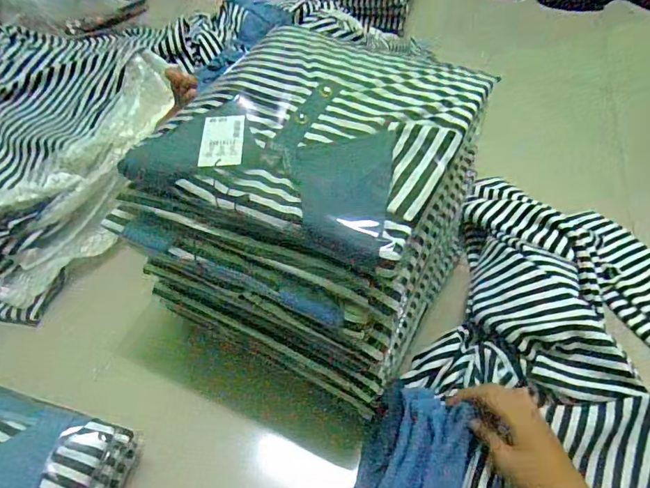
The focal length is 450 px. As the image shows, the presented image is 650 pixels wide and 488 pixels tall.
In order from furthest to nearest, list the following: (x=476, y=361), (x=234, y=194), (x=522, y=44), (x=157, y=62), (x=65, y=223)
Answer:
(x=522, y=44) > (x=157, y=62) > (x=65, y=223) > (x=476, y=361) > (x=234, y=194)

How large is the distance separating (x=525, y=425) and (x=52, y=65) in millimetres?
796

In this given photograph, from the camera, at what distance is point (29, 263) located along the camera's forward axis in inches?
22.34

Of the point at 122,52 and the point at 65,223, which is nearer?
the point at 65,223

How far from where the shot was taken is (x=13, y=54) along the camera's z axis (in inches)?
28.53

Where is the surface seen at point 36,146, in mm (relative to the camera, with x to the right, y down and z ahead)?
(-411, -140, 640)

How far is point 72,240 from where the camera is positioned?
591 millimetres

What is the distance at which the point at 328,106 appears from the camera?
405 mm

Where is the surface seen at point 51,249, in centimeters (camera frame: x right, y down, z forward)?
(-35.1, 0.8, 57.6)

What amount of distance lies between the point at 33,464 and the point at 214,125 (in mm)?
320

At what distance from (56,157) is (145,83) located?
161 millimetres

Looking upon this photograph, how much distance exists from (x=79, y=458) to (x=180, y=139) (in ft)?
0.931

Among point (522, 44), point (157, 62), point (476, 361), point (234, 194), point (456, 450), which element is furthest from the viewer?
point (522, 44)

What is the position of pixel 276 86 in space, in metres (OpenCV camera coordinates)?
(-0.046, -0.150, 0.429)

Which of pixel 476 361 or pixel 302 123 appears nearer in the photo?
pixel 302 123

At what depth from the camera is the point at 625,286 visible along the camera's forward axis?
1.917 ft

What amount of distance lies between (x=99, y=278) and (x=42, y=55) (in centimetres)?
40.6

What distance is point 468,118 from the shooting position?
0.396m

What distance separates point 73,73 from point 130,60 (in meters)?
0.095

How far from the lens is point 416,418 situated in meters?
0.405

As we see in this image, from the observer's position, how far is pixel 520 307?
1.573 feet

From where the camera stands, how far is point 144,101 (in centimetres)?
64.9
